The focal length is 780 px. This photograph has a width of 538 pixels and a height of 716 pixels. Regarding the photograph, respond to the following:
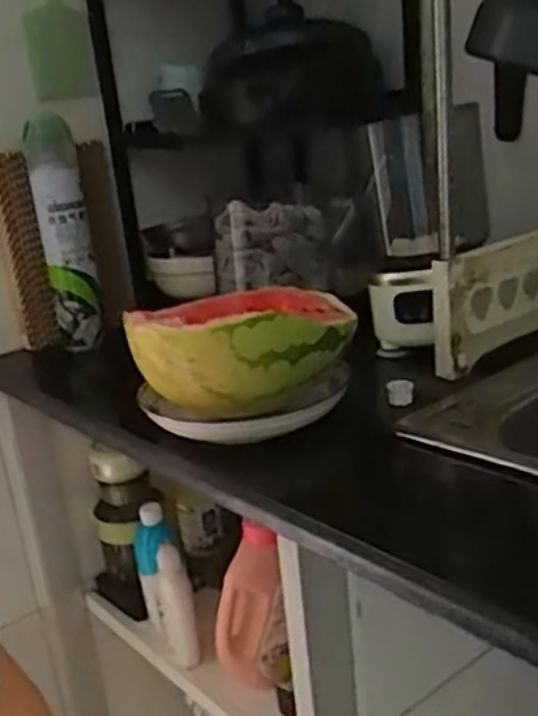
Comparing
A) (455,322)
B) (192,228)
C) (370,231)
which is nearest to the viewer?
(455,322)

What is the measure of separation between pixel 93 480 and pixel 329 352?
2.054 ft

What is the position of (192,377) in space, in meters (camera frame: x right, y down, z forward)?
(-0.062, 0.016, 0.636)

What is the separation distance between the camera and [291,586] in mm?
671

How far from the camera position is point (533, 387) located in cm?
79.7

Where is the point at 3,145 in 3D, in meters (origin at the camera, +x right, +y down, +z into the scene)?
(-0.348, -0.278, 1.025)

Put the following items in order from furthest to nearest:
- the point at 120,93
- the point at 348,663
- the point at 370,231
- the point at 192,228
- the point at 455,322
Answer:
the point at 120,93 → the point at 192,228 → the point at 370,231 → the point at 455,322 → the point at 348,663

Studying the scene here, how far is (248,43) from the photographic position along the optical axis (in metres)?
1.193

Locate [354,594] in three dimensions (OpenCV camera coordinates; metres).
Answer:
(0.077, 0.214, 0.700)

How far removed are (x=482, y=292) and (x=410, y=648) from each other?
14.51 inches

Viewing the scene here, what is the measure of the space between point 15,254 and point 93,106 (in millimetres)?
258

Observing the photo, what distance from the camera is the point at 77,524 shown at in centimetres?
121.2

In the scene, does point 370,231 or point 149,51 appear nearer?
point 370,231

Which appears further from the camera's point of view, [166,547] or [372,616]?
[166,547]

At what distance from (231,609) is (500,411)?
1.419ft

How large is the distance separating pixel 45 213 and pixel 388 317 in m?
0.479

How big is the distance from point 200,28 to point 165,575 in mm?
772

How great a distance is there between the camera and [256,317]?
2.048 ft

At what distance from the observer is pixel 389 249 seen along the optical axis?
924mm

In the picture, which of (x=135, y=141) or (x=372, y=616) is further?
(x=135, y=141)

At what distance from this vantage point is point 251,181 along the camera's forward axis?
110.8cm

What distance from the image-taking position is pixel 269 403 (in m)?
0.666

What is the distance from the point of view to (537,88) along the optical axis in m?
0.879
